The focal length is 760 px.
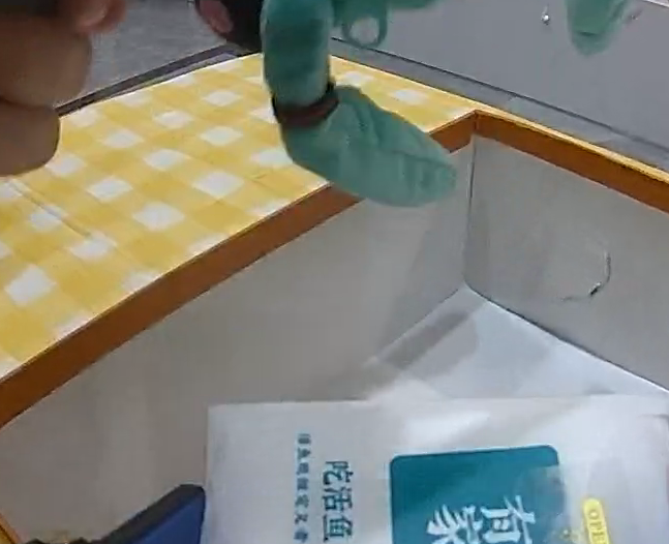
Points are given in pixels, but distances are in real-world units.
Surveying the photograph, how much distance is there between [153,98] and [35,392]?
48.7 centimetres

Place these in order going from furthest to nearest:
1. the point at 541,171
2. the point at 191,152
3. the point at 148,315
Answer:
1. the point at 191,152
2. the point at 541,171
3. the point at 148,315

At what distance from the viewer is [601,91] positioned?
5.025 ft

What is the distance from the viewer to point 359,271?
1.206 ft

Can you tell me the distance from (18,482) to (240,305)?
0.116m

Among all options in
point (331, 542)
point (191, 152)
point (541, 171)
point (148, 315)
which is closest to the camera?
point (331, 542)

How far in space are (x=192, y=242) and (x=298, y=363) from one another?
16.6cm

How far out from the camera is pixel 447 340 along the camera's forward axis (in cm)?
40.4

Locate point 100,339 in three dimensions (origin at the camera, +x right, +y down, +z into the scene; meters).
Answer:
(-0.084, 0.023, 0.270)

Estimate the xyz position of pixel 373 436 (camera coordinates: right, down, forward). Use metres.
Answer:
(0.006, 0.027, 0.128)

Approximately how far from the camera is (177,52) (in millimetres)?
2008

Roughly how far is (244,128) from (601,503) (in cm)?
55.1

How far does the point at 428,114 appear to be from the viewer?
0.648 m

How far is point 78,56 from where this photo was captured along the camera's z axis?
0.480 feet

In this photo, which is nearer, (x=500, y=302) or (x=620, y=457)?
(x=620, y=457)

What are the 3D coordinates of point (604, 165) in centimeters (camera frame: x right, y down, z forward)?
(12.5, -5.1, 34.8)

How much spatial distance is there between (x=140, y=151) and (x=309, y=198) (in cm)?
31.7

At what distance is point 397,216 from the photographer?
1.229 feet

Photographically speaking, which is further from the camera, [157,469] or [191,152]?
[191,152]

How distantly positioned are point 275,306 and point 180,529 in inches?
8.60

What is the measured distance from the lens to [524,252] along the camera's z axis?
15.84 inches

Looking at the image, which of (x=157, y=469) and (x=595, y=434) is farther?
(x=157, y=469)

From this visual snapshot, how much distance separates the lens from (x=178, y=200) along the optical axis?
0.539 m
